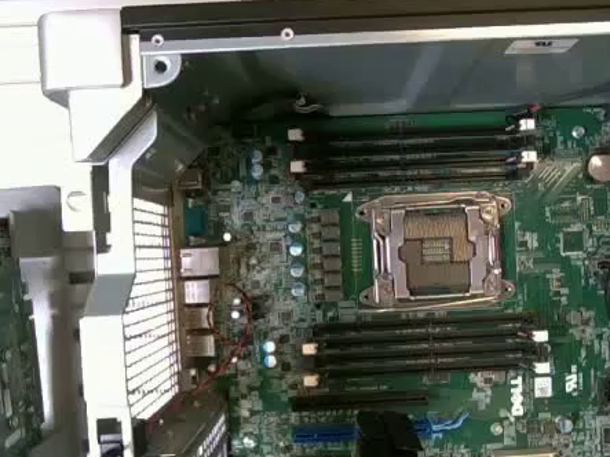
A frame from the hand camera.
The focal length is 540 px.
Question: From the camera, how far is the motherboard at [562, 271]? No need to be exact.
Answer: approx. 347 mm

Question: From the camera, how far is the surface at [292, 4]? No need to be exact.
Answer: approx. 213 mm

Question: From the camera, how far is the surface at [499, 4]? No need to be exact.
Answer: approx. 207 mm

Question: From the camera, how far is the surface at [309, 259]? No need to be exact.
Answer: approx. 358 mm

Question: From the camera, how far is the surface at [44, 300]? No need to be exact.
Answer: approx. 380 mm

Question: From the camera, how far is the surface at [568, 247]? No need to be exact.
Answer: approx. 348 mm

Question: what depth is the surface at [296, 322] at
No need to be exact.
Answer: approx. 357 mm

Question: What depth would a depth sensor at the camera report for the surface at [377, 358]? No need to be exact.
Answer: approx. 352 mm

